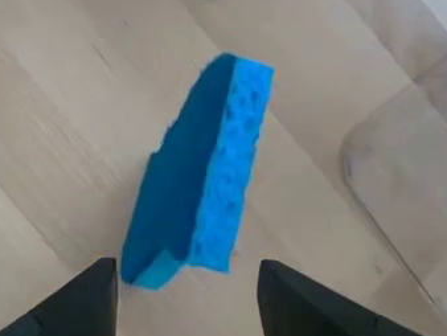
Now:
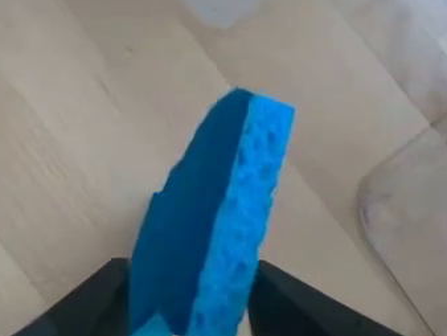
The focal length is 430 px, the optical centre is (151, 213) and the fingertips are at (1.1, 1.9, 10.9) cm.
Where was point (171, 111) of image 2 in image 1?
[165, 77]
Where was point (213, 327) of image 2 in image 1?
[210, 253]
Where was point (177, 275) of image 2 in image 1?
[176, 216]
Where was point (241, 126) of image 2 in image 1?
[227, 86]
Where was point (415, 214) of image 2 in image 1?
[397, 166]
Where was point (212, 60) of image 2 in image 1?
[201, 27]
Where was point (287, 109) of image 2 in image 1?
[268, 70]
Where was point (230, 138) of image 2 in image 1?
[218, 97]
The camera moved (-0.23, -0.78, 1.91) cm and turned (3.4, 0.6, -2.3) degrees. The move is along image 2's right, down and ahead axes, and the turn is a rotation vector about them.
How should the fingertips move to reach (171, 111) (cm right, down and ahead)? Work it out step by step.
In image 1: (165, 77)
Lens distortion: small
With the camera's turn undone = (165, 77) rotated by (-3.4, -0.6, 2.3) degrees = (165, 105)
Shift in x = 165 − 171 = -6 px, too small to triangulate
Depth ≈ 21.7 cm
Right of the camera = (x − centre x) × depth ÷ focal length = (171 − 151) × 21.7 ÷ 430 = 1.0 cm
Down from the camera = (y − centre y) × depth ÷ focal length = (111 − 213) × 21.7 ÷ 430 = -5.1 cm
Offset = (right, down, depth) − fingertips = (1.0, -5.1, 21.7) − (1.1, 1.9, 10.9) = (-0.1, -7.0, 10.8) cm
Would closing now pinch that exact spot? no
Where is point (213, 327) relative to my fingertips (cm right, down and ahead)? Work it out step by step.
In image 1: (210, 253)
Lens distortion: small
With the camera's turn undone = (210, 253) rotated by (-3.4, -0.6, 2.3) degrees = (204, 281)
Shift in y = 281 − 327 = -46 px
Pixels from centre = 281 − 213 = 68 px
Depth = (focal length × move down − pixels from centre × move ahead) ÷ shift = (430 × (-0.78) − 68 × 1.91) ÷ (-46) = (-335.4 − 129.88) ÷ (-46) = -465.28 ÷ (-46) = 10.1 cm
Right of the camera = (x − centre x) × depth ÷ focal length = (213 − 151) × 10.1 ÷ 430 = 1.5 cm
Down from the camera = (y − centre y) × depth ÷ focal length = (327 − 213) × 10.1 ÷ 430 = 2.7 cm
Offset = (right, down, depth) − fingertips = (1.5, 2.7, 10.1) − (1.1, 1.9, 10.9) = (0.4, 0.8, -0.8) cm
Would closing now pinch that exact spot? yes
